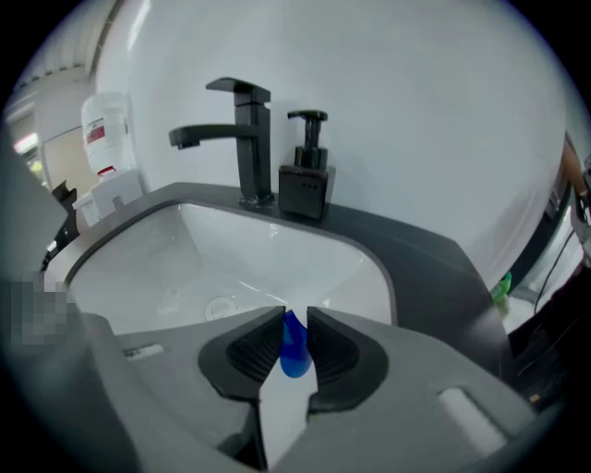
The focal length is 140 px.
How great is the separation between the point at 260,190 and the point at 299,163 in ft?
0.28

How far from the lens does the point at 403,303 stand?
9.8 cm

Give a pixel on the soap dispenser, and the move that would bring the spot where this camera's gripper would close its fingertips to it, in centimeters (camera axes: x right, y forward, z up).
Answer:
[305, 175], offset (1.8, 5.8, 13.0)

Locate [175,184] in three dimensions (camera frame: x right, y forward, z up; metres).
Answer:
(-0.402, 0.361, 0.175)

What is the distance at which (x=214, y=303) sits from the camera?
0.24 metres

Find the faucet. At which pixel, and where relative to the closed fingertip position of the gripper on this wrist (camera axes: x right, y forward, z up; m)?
(241, 138), offset (-0.066, 0.049, 0.185)

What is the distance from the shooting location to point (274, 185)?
27.9 cm

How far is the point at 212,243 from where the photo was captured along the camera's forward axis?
0.26 meters

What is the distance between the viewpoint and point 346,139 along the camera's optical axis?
193 mm

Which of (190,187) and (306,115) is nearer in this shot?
(306,115)

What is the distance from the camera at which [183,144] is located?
0.10 m

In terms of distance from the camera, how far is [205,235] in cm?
26.3

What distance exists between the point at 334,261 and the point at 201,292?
0.28 meters

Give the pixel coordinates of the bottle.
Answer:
[293,350]

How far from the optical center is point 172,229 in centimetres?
25.2

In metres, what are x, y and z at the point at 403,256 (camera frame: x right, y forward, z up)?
(0.130, 0.144, -0.024)

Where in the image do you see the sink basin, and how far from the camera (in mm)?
[278, 244], 208 mm

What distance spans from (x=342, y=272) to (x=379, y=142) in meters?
0.21

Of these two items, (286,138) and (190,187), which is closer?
(286,138)

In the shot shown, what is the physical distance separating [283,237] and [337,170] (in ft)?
0.50

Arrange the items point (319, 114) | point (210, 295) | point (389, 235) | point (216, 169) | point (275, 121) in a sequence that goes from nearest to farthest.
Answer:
point (319, 114), point (389, 235), point (275, 121), point (210, 295), point (216, 169)
